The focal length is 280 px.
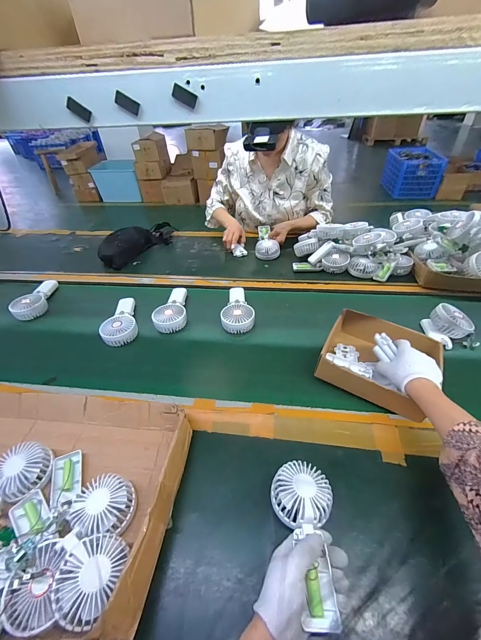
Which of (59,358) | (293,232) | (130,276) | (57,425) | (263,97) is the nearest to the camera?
(263,97)

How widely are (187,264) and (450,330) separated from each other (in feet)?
2.647

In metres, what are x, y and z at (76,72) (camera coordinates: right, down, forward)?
(-0.150, -0.227, 0.256)

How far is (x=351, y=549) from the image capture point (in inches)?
15.25

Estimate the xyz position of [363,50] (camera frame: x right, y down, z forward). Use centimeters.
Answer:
(9.8, -21.6, 22.3)

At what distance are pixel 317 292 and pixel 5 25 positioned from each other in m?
0.749

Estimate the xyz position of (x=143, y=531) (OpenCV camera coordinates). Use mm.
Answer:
(-125, 273, 360)

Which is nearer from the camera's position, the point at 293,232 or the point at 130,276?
the point at 130,276

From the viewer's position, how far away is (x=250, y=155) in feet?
3.412

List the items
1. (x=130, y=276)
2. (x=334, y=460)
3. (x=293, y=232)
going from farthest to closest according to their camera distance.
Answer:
1. (x=293, y=232)
2. (x=130, y=276)
3. (x=334, y=460)

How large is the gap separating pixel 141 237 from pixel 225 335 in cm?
63.7

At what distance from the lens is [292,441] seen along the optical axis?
1.669 ft

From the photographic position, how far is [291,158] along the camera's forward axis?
1007mm

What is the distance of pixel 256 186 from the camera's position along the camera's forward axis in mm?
1088

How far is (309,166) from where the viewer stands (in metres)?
1.017

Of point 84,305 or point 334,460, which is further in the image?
point 84,305

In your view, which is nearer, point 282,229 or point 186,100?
point 186,100

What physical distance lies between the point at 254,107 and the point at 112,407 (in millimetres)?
528

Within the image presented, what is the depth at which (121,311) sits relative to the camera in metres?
0.773

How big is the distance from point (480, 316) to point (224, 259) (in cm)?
80.2

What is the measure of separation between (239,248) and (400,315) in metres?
0.585

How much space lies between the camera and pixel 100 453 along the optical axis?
50.1 cm

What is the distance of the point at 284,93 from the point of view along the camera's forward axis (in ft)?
0.808
